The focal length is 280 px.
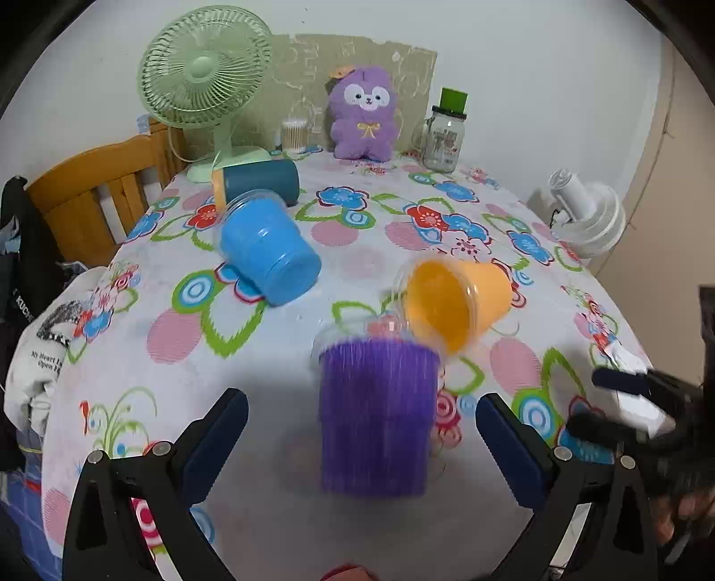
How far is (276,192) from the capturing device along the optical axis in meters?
0.310

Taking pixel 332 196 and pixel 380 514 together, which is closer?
pixel 380 514

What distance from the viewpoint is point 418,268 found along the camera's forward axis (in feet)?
0.653

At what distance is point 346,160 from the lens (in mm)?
491

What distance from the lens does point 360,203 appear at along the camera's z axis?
36.0 centimetres

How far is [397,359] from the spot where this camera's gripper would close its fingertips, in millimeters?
24

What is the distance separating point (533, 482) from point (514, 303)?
0.774 ft

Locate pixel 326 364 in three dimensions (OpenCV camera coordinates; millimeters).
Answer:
(-16, 26, 133)

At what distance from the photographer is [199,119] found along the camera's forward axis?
294 mm

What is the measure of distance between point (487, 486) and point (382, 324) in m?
0.148

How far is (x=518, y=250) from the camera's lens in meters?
0.333

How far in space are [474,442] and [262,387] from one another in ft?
0.493

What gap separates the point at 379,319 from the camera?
8.90 inches

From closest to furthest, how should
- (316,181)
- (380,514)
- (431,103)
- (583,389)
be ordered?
(380,514) < (583,389) < (316,181) < (431,103)

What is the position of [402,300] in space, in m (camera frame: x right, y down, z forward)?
(0.038, -0.010, 0.243)

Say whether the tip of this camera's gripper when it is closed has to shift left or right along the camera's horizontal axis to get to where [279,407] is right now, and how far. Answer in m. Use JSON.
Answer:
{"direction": "left", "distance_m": 0.053}

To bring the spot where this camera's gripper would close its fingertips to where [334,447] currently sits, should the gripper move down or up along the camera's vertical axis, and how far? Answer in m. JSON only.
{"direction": "down", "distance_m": 0.030}

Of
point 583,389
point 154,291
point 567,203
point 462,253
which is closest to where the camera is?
point 583,389

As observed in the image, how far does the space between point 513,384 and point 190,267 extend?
325 millimetres

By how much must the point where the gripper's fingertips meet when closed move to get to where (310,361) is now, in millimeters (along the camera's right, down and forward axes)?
(-35, 1, 63)

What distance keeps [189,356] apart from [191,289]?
78 mm

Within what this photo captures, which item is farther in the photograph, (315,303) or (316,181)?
(316,181)

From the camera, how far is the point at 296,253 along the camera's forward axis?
19.7cm

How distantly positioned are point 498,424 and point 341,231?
0.267 metres

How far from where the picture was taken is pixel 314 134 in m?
0.525

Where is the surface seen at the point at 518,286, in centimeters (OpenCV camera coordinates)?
(18.1, -2.9, 27.7)

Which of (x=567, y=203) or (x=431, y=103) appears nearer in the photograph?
(x=431, y=103)
